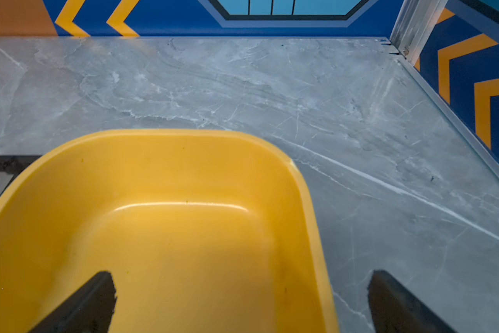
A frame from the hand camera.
By how much, and which way, is the yellow tray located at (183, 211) off to the side of the gripper?
Options: right by 0.041 m | left by 0.041 m
=> left by 0.041 m
Robot, how far forward along the approach axis is the yellow tray from your fingertips?
Options: 0.051 m | 0.092 m
=> 0.092 m
